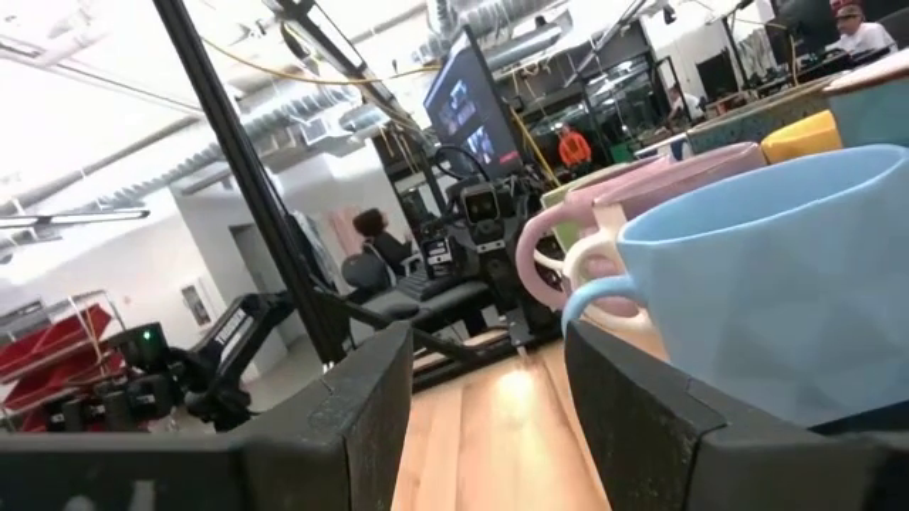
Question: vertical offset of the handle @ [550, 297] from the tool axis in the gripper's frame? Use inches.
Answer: You'd move 4.1 inches down.

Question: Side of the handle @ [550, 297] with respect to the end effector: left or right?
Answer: Right, judging by the image.

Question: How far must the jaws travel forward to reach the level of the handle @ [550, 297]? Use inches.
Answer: Roughly 9.6 inches ahead of the tips.

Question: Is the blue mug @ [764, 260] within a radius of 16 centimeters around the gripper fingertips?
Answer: Yes

